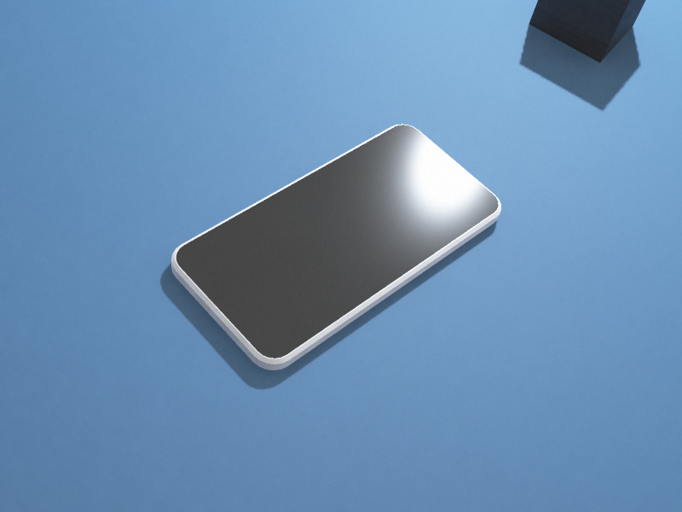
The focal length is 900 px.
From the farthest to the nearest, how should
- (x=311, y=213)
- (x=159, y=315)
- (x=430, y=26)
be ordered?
(x=430, y=26)
(x=311, y=213)
(x=159, y=315)

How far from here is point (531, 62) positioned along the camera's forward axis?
53.7cm

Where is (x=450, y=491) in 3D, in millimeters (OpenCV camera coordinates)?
(44, 94, 361)

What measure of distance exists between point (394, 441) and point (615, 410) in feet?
0.337

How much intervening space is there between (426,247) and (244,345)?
0.102 meters

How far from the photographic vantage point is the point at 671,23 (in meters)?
0.584

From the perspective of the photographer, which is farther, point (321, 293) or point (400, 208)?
point (400, 208)

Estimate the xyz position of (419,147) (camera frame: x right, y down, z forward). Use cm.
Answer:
(4.0, -5.6, 46.7)

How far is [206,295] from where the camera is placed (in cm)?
39.1

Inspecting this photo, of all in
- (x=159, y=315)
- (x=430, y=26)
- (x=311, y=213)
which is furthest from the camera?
(x=430, y=26)

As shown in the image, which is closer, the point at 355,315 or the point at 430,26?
the point at 355,315

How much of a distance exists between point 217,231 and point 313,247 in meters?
0.044

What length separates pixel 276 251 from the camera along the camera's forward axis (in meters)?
0.411

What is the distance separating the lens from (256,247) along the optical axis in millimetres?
411

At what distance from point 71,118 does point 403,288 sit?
0.188 metres

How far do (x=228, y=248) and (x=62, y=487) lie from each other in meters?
0.126

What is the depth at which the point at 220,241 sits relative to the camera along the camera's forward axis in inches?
16.15

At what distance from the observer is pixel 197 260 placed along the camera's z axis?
401 mm

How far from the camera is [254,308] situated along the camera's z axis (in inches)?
15.38

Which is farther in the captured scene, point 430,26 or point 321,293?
point 430,26

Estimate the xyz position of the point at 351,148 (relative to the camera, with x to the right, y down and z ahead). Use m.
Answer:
(0.006, -0.056, 0.470)

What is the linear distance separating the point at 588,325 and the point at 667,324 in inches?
1.60

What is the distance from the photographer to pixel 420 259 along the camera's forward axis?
1.382 feet
